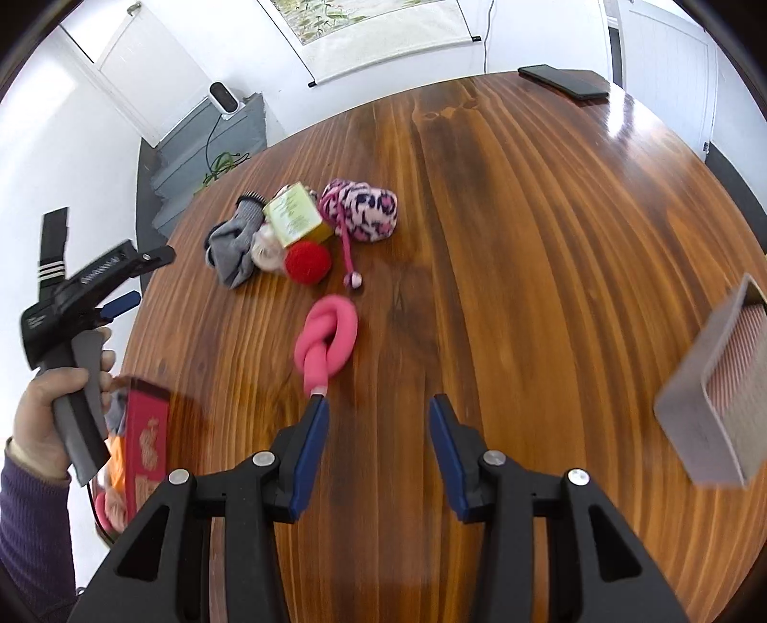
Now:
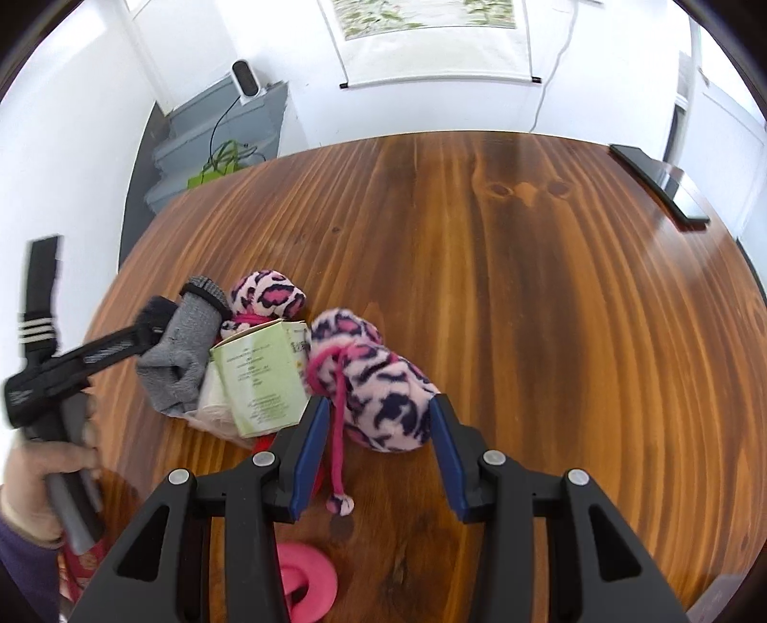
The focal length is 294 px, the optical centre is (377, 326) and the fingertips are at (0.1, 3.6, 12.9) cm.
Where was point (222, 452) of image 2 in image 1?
[274, 294]
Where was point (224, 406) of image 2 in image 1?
[272, 234]
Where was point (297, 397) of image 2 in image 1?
[315, 215]
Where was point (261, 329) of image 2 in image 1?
[290, 189]
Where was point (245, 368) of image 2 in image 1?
[283, 209]
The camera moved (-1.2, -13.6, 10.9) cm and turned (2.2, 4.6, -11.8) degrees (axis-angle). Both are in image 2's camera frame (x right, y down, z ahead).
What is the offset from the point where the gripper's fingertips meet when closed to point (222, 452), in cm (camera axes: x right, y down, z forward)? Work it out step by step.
Match in image 1: (274, 294)
Lens distortion: too large to triangulate
Depth ≈ 17.3 cm
Right of the camera ≈ -10.9 cm
Down from the camera ≈ 8.9 cm
From the fingertips = (right, down, depth) - fingertips = (-10.9, 8.9, 17.3) - (0.1, 3.6, 12.9) = (-11.0, 5.3, 4.4) cm
Between the fingers? no
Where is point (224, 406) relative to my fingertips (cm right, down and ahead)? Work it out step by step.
Match in image 1: (272, 234)
Lens distortion: too large to triangulate
Depth ≈ 14.6 cm
Right of the camera ≈ -8.7 cm
Down from the camera ≈ 4.5 cm
From the fingertips = (right, down, depth) - fingertips = (-8.7, 4.5, 14.6) - (0.1, 3.6, 12.9) = (-8.8, 0.9, 1.7) cm
Between the fingers? no
